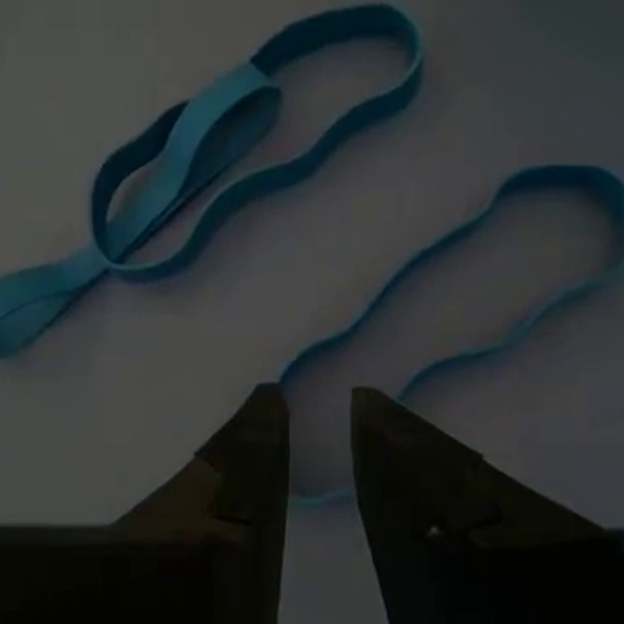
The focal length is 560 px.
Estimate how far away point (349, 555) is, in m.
0.181
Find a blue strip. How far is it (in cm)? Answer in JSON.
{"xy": [205, 132], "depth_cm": 20.6}
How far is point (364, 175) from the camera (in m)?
0.215
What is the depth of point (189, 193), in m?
0.220
